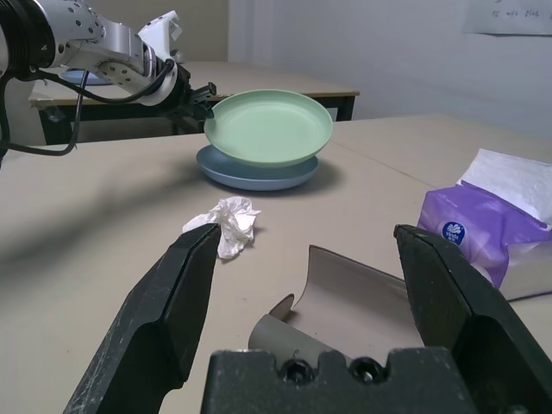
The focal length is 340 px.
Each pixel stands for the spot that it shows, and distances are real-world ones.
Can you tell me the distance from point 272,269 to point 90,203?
24.1cm

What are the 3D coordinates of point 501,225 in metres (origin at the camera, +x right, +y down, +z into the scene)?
(0.211, 0.018, 0.308)

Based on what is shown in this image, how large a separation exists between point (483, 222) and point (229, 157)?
0.317 m

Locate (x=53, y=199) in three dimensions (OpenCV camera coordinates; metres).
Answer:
(-0.259, -0.008, 0.401)

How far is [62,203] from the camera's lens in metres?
0.395

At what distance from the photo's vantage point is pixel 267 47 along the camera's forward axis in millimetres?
2431

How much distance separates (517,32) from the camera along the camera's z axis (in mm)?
1191

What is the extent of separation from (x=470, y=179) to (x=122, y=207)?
397 millimetres

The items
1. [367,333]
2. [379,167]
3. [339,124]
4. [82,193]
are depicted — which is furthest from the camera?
[339,124]

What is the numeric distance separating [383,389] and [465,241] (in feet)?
1.021

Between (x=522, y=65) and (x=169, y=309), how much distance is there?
155.4cm

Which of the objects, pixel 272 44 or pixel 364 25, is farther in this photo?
pixel 272 44

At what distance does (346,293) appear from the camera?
0.897ft

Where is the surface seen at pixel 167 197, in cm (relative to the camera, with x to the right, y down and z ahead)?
(-13.2, -1.1, 43.4)

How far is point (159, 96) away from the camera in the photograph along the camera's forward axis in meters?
0.415

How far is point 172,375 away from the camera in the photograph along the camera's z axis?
3.39 inches

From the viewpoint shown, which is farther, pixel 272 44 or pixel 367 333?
pixel 272 44

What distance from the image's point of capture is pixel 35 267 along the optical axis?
0.292 m

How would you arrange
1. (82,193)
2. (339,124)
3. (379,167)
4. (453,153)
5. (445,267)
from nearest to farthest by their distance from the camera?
(445,267) → (82,193) → (379,167) → (453,153) → (339,124)

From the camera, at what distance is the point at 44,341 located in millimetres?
226

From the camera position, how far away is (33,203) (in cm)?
38.9

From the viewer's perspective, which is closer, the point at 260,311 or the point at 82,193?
the point at 260,311

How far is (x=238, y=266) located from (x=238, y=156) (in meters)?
0.210
